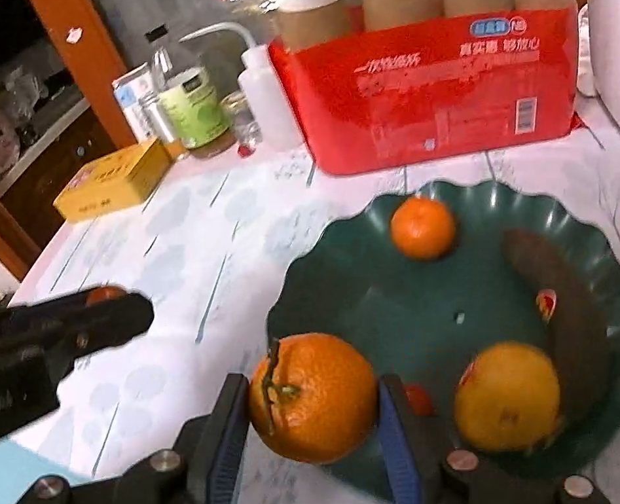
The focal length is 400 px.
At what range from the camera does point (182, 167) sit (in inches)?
21.36

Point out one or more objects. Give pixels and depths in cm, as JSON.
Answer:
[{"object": "stem", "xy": [284, 391], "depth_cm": 9.7}, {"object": "dark banana", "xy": [573, 307], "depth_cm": 18.7}, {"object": "yellow-orange fruit", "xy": [507, 396], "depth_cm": 15.5}]

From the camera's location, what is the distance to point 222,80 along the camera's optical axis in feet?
1.675

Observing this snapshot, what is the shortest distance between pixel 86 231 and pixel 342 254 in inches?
16.22

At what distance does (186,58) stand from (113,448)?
0.450 m

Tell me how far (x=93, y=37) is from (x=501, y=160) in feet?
2.000

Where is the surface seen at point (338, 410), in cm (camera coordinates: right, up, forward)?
(0.8, -4.1, 9.9)

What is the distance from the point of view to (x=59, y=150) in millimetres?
1278

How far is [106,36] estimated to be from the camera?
51.2cm

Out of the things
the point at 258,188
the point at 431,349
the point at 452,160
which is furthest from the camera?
the point at 258,188

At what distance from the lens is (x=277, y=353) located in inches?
4.14

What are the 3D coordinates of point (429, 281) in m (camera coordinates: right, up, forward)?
(0.082, -0.020, 0.268)

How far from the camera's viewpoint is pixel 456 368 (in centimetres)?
21.7

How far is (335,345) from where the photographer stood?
0.110m

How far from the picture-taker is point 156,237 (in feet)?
1.424

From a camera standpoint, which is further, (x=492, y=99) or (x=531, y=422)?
(x=492, y=99)

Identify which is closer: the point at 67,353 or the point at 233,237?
the point at 67,353

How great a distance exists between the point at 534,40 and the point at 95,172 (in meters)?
0.589
